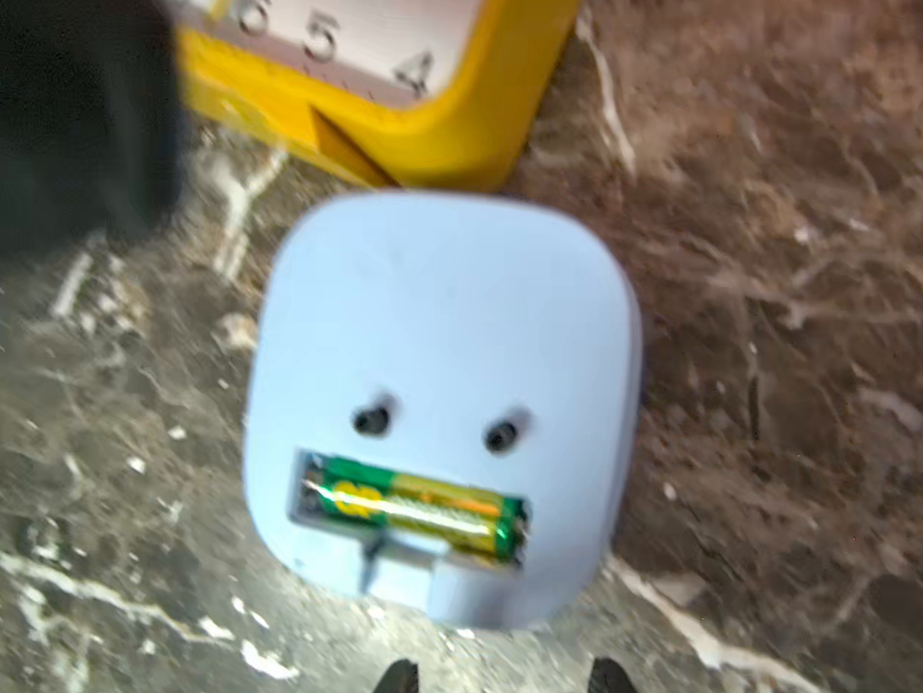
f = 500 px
### Is the yellow clock near x=379, y=57 to the gripper's left or to its right?
left

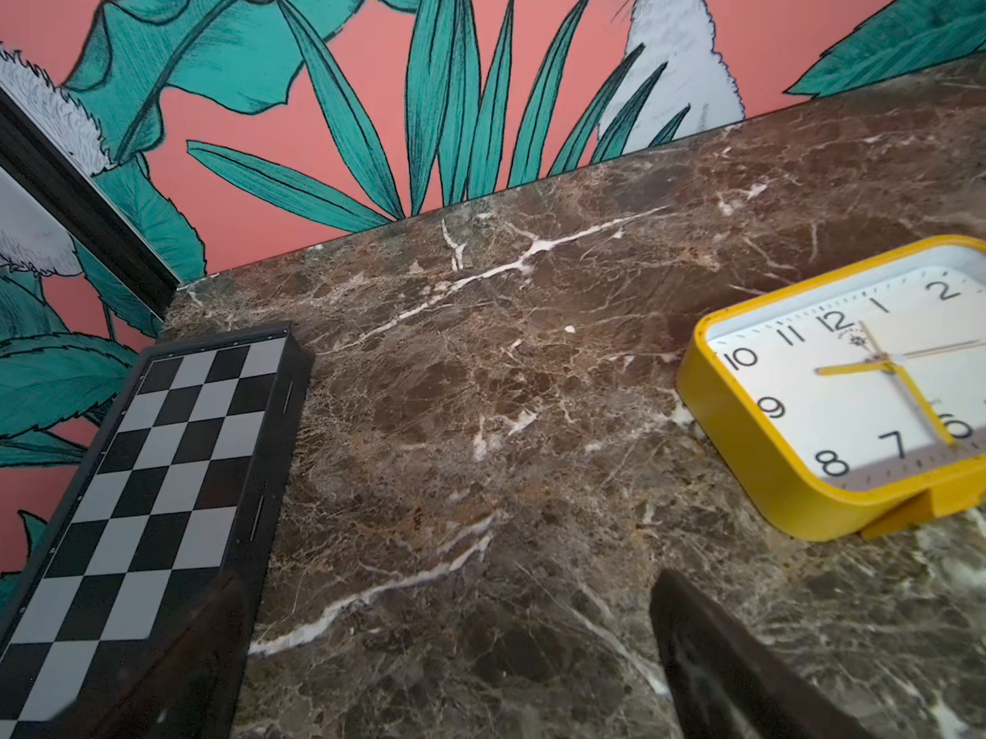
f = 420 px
### Is the clock near x=863, y=386 to the gripper's left or to its right?
right

